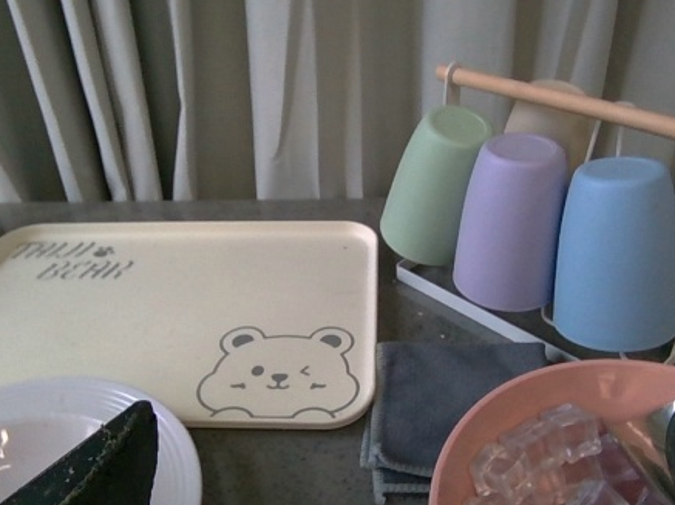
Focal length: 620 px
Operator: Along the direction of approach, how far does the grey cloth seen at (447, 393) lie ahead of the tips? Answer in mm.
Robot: Looks like 246 mm.
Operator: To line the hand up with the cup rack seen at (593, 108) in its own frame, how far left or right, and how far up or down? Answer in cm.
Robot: To center the cup rack seen at (593, 108) on the tool axis, the gripper moves 15.7 cm right and 4.1 cm down.
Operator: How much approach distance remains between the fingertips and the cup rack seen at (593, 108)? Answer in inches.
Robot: 14.4 in.
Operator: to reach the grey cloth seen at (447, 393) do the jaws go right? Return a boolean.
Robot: True
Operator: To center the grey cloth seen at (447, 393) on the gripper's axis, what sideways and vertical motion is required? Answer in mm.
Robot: Move the gripper 49 mm right and 201 mm down.
